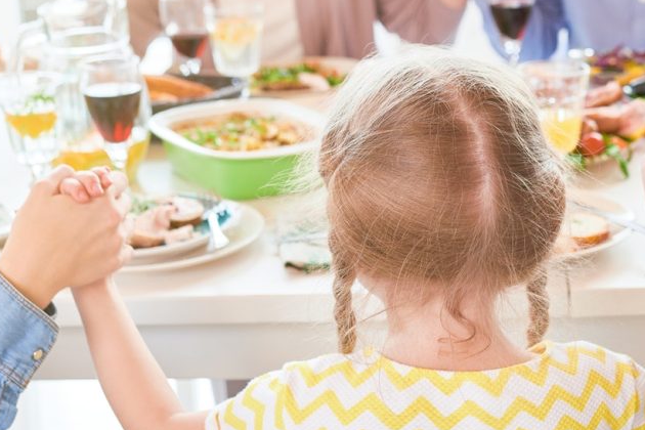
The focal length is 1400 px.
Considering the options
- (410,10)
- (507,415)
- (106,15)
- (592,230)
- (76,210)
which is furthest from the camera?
(410,10)

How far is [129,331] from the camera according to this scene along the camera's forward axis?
1.29 m

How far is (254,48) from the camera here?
227 cm

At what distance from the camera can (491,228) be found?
3.51 ft

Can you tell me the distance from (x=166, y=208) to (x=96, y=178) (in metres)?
0.31

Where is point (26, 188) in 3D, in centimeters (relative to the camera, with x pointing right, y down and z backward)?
(-39, -4, -189)

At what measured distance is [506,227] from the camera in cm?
107

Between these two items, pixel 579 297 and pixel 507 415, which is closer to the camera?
pixel 507 415

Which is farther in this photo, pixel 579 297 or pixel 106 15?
pixel 106 15

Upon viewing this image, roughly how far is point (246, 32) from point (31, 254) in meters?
1.06

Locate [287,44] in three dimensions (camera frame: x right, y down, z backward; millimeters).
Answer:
(-72, -352, -2899)

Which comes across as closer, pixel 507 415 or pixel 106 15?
pixel 507 415

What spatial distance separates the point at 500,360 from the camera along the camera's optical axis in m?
1.10

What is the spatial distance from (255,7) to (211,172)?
53 cm

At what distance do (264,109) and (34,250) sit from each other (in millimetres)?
725

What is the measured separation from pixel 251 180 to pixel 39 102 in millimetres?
273

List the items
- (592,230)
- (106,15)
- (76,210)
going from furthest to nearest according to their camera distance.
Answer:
(106,15) → (592,230) → (76,210)

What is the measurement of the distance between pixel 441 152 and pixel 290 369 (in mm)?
214

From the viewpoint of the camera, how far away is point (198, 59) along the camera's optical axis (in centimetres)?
238

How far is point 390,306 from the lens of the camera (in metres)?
1.12

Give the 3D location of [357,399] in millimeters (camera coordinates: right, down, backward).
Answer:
(27, 142, -1077)

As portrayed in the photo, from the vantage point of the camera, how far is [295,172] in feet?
4.80

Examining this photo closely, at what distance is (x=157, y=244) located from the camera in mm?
1567
